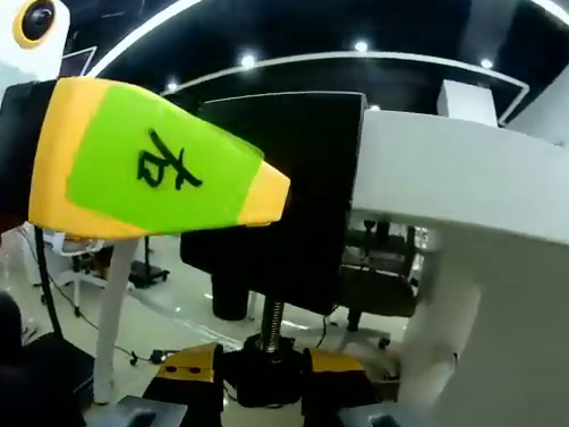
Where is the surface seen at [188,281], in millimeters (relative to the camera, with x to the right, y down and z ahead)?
(-796, 564, 1828)

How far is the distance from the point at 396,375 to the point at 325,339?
45.2 centimetres

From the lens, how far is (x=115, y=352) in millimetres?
730

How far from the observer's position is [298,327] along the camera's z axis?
1293mm

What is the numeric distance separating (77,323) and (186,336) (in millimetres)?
643

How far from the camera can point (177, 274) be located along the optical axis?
1.929 meters

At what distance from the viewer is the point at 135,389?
1.874ft

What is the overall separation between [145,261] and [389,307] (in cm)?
181.5

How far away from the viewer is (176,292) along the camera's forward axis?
1558mm

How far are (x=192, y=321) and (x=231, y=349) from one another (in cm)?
34.1

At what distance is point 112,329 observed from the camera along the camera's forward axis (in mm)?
481

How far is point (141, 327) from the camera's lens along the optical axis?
996mm

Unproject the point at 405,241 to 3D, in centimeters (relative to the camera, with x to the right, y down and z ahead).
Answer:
(63.3, 13.7, 113.4)

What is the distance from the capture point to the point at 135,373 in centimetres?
65.6

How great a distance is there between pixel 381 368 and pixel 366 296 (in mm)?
444

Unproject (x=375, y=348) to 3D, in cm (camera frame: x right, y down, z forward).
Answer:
(51.1, 71.6, 108.3)

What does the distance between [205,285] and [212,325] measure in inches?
25.18

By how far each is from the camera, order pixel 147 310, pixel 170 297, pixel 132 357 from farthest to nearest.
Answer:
pixel 170 297
pixel 147 310
pixel 132 357

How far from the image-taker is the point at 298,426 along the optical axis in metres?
0.562

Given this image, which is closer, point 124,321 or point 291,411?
point 291,411

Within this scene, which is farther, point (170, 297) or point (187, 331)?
point (170, 297)

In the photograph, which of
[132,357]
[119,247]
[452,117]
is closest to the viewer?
[119,247]

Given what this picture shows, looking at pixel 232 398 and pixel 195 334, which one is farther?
pixel 195 334
